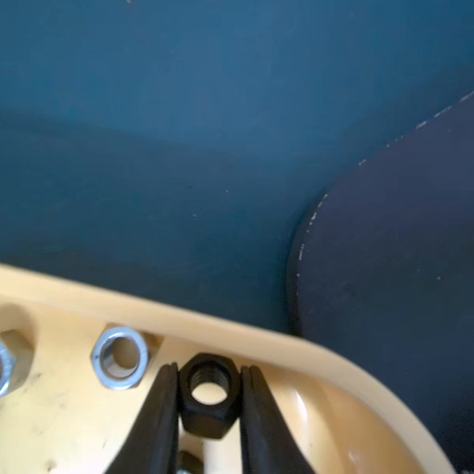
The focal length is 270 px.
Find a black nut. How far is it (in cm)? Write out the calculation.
Location: (207, 420)
Edges: (179, 395), (240, 395)
Size in pixels = 240 − 179 = 61 px
True size ≈ 1.8 cm
Distance from the camera = focal length × true size ÷ size in pixels = 270 × 1.8 ÷ 61 = 8.0 cm
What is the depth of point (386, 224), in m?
0.114
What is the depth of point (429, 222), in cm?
11.3
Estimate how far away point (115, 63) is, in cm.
15.1
